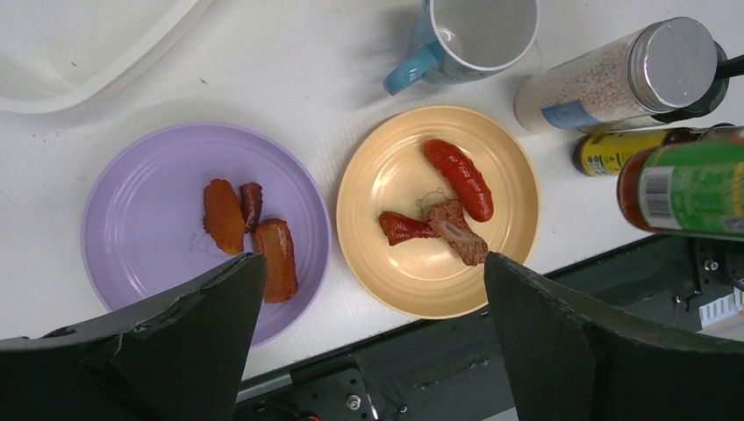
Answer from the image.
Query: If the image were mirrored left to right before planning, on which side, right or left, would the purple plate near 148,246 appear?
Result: right
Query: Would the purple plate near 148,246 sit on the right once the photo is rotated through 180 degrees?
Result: yes
